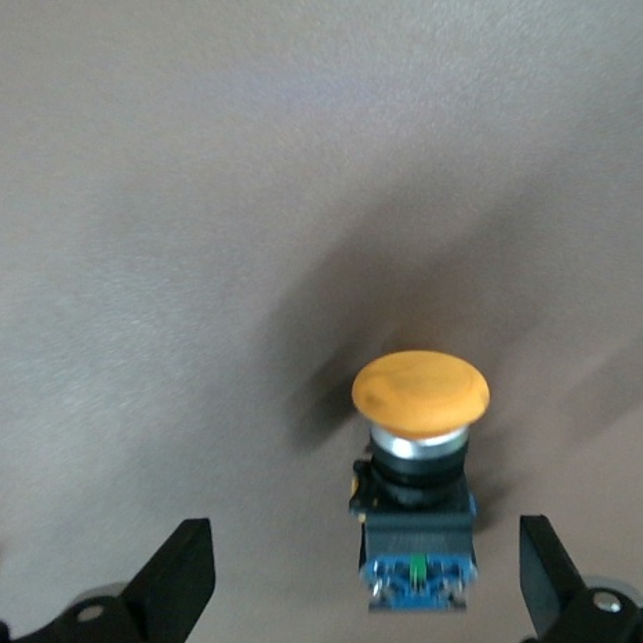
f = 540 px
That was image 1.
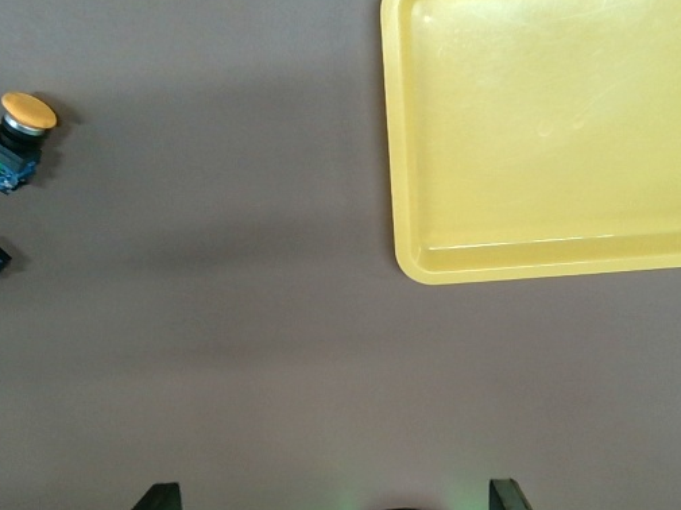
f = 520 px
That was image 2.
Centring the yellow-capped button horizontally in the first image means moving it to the left.
